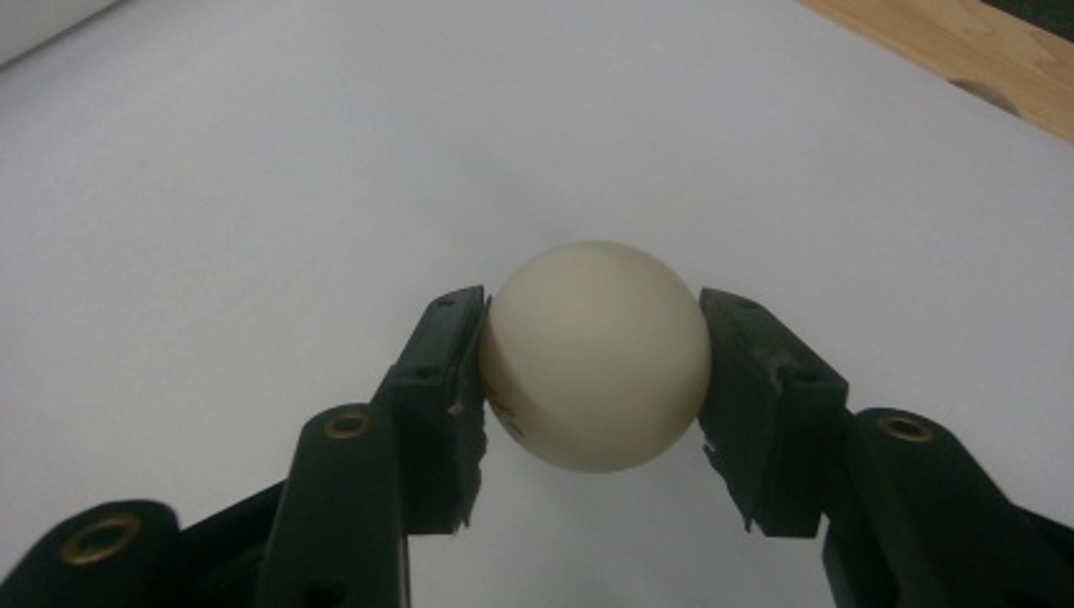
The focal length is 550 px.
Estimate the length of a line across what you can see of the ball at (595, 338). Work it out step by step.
Physical span ≈ 3.3 cm
Opposite edges: (595, 241), (595, 469)
Apparent span = 469 − 241 = 228 px
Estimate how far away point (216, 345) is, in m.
0.215
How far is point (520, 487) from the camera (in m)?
0.194
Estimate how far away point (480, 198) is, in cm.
24.3
